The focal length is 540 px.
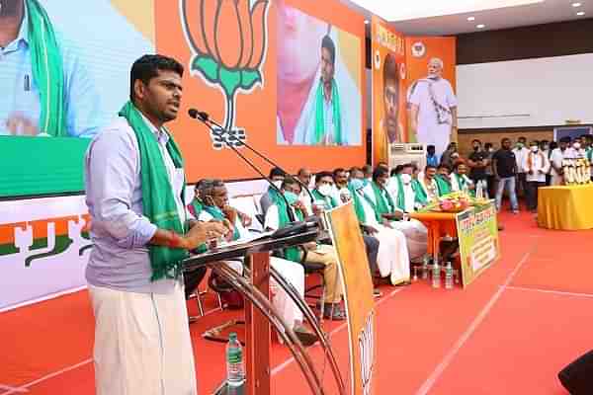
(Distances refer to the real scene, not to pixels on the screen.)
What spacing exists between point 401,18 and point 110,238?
1149 centimetres

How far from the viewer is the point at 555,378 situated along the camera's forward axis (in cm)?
292

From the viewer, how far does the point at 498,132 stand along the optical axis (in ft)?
43.0

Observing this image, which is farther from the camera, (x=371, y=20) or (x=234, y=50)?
(x=371, y=20)

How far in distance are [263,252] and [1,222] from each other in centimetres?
327

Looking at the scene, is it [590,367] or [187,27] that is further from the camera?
[187,27]

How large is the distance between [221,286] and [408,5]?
31.3ft

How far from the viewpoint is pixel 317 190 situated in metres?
5.38

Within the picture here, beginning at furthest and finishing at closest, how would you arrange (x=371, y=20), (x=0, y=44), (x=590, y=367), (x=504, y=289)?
(x=371, y=20)
(x=504, y=289)
(x=0, y=44)
(x=590, y=367)

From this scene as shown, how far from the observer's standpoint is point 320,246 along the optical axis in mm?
4465

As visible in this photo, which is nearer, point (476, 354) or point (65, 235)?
point (476, 354)

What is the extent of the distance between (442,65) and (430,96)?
2.69ft

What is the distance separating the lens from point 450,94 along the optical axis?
1278cm

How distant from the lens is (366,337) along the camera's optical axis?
1688 mm

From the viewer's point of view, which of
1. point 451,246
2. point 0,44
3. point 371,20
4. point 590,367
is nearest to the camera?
point 590,367

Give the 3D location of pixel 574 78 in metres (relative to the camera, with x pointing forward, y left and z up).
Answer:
(12.21, -6.25, 2.68)

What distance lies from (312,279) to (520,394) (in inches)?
114

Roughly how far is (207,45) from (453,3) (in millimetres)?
7294

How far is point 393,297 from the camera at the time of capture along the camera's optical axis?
4.72 m

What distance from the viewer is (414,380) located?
2.93 metres

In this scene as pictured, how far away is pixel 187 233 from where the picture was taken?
1559 mm

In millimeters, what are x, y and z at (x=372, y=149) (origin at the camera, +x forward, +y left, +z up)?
(10258, -1427, 905)

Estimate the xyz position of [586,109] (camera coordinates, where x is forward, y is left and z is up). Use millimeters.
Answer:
(12062, -6437, 1963)
